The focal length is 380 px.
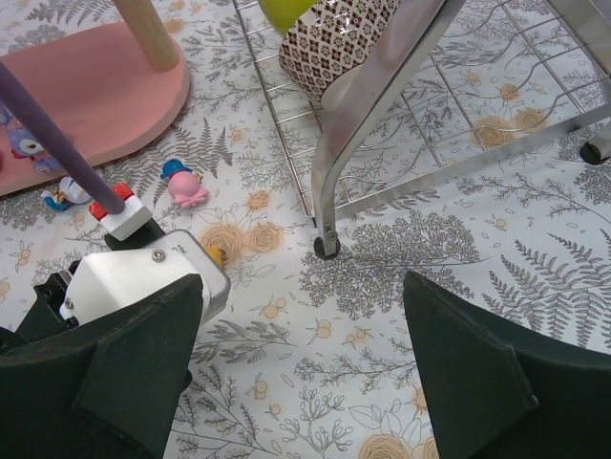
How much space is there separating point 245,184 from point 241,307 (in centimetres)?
12.0

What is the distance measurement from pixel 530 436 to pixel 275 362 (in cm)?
25.4

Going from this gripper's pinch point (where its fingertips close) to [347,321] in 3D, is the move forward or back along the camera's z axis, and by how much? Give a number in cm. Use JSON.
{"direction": "forward", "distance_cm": 16.0}

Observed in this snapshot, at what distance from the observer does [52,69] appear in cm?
41.0

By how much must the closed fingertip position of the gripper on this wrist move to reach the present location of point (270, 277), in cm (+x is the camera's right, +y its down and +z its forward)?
(-2.9, 1.9, 18.0)

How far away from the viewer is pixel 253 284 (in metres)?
0.329

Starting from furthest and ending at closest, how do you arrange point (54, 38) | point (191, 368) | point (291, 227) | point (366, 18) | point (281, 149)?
point (54, 38), point (281, 149), point (291, 227), point (191, 368), point (366, 18)

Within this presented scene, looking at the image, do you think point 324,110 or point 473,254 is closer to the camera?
point 473,254

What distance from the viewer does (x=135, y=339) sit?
0.090 m

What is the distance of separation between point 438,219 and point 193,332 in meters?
0.258

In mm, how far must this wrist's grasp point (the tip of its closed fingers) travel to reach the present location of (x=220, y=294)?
46

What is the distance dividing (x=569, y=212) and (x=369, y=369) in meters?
0.220

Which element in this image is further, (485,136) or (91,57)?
(91,57)

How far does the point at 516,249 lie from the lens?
31.7 cm

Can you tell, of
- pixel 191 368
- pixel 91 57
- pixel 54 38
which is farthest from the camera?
pixel 54 38

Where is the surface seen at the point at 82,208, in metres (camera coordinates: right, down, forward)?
(-0.225, -0.025, 0.375)

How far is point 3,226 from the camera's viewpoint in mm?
376

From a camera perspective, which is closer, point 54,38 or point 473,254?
point 473,254

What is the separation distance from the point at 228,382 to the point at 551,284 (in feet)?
0.899

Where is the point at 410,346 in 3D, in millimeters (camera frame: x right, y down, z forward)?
(83, 90, 297)

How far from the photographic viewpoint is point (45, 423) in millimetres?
61

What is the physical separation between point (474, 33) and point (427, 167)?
17.9 cm

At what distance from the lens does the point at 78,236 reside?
364mm

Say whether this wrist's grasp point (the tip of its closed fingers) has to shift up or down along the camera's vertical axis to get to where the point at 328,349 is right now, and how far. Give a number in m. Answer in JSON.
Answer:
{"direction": "down", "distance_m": 0.074}

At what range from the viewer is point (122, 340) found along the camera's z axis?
0.084m

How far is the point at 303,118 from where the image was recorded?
387mm

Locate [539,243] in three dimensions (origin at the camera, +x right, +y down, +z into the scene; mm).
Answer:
(199, 8, 316)
